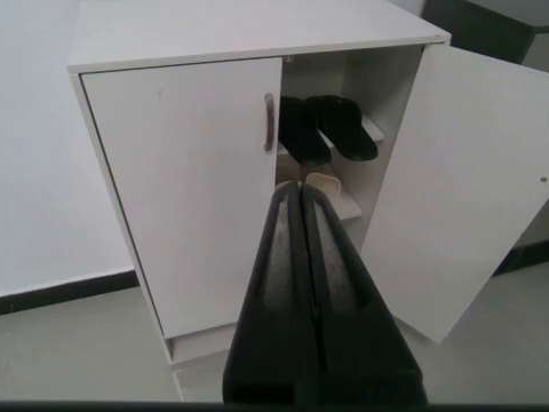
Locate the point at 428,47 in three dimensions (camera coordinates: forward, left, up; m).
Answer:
(0.533, -0.216, 0.223)

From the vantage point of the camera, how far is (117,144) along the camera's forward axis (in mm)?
460

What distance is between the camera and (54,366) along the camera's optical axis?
0.876 m

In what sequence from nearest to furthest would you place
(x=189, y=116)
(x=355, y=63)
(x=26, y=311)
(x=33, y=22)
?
(x=189, y=116)
(x=33, y=22)
(x=355, y=63)
(x=26, y=311)

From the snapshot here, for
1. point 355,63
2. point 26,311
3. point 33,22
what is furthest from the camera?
point 26,311

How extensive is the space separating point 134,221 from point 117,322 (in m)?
0.539

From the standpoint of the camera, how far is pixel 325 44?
467 millimetres

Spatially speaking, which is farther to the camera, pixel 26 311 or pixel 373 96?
pixel 26 311

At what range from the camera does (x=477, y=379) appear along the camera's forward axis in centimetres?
94.0

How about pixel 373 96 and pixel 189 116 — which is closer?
pixel 189 116

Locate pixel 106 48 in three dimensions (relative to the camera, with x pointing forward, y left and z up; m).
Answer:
(0.420, 0.189, 0.177)

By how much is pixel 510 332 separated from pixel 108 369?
1.061 m

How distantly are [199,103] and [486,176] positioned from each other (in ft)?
1.429

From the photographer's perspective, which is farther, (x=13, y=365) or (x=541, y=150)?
(x=13, y=365)

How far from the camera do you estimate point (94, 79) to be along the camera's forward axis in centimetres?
40.3

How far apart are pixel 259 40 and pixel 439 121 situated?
305 mm

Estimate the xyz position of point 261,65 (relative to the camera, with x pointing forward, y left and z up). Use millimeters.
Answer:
(460, 17, 171)

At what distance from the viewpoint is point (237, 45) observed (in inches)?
17.58

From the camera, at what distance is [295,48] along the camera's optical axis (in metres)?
0.457

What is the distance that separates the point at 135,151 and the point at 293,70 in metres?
0.420

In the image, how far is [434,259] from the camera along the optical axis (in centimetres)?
71.0

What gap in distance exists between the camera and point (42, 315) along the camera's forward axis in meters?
0.960

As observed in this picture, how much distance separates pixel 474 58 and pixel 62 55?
0.631 meters
